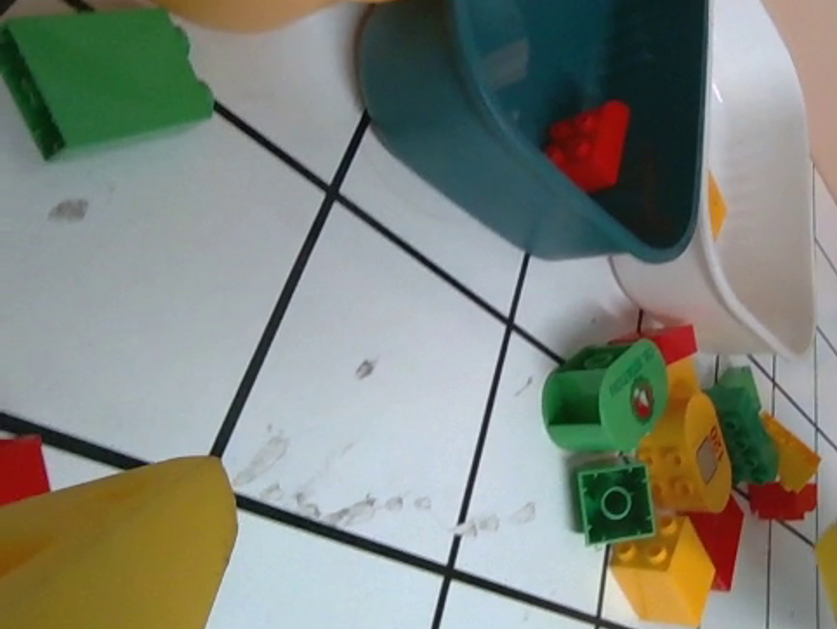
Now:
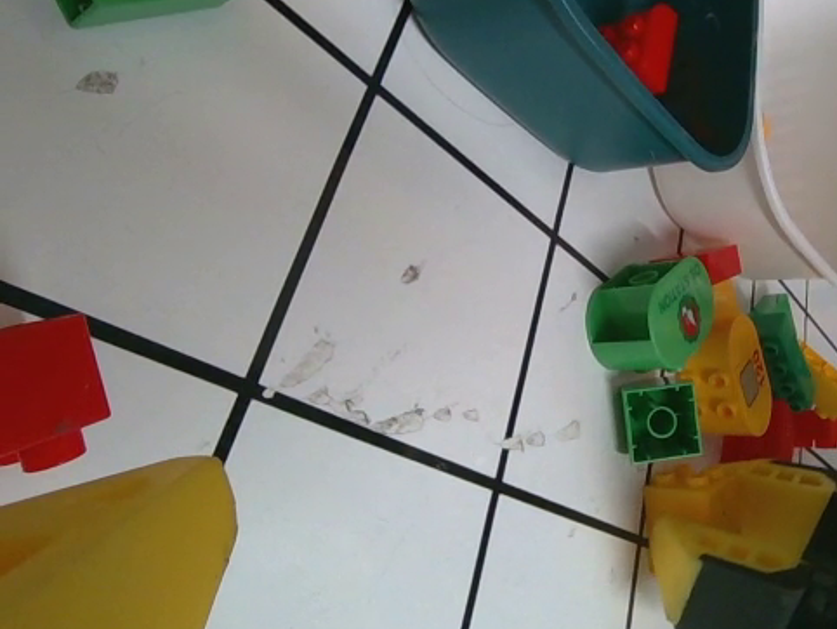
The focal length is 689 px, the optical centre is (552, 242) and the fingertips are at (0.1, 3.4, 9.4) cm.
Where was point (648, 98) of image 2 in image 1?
[587, 202]
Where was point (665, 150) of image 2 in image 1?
[610, 245]
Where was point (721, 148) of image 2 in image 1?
[666, 239]
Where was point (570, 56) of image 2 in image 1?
[513, 167]
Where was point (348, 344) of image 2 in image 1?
[300, 440]
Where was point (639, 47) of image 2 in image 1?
[591, 144]
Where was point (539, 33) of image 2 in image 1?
[484, 146]
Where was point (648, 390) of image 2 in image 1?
[603, 471]
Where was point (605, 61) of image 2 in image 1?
[543, 173]
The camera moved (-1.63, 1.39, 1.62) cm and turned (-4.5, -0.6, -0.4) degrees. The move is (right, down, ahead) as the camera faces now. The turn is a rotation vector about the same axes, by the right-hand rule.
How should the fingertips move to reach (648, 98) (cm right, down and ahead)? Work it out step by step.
Same point in image 1: (587, 202)
Lens distortion: small
With the camera's turn undone = (587, 202) rotated by (4.5, 0.6, 0.4) degrees = (595, 148)
Shift in x = 595 - 648 = -53 px
Pixels from centre = 595 - 552 = 43 px
Depth = (focal length * move right - pixels from centre * move ahead) / shift = (689 * (-1.63) - 43 * 1.62) / (-53) = (-1123.07 - 69.66) / (-53) = -1192.73 / (-53) = 22.5 cm
Right of the camera = (x - centre x) * depth / focal length = (648 - 552) * 22.5 / 689 = 3.1 cm
Down from the camera = (y - centre y) * depth / focal length = (98 - 242) * 22.5 / 689 = -4.7 cm
Offset = (right, down, depth) - fingertips = (3.1, -4.7, 22.5) - (0.1, 3.4, 9.4) = (3.0, -8.1, 13.1) cm
Between the fingers? no
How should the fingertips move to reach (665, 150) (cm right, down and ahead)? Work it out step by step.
Same point in image 1: (610, 245)
Lens distortion: small
With the camera's turn undone = (610, 245) rotated by (4.5, 0.6, 0.4) degrees = (618, 191)
Shift in x = 618 - 665 = -47 px
Pixels from centre = 618 - 552 = 66 px
Depth = (focal length * move right - pixels from centre * move ahead) / shift = (689 * (-1.63) - 66 * 1.62) / (-47) = (-1123.07 - 106.92) / (-47) = -1229.99 / (-47) = 26.2 cm
Right of the camera = (x - centre x) * depth / focal length = (665 - 552) * 26.2 / 689 = 4.3 cm
Down from the camera = (y - centre y) * depth / focal length = (150 - 242) * 26.2 / 689 = -3.5 cm
Offset = (right, down, depth) - fingertips = (4.3, -3.5, 26.2) - (0.1, 3.4, 9.4) = (4.2, -6.9, 16.8) cm
Between the fingers? no
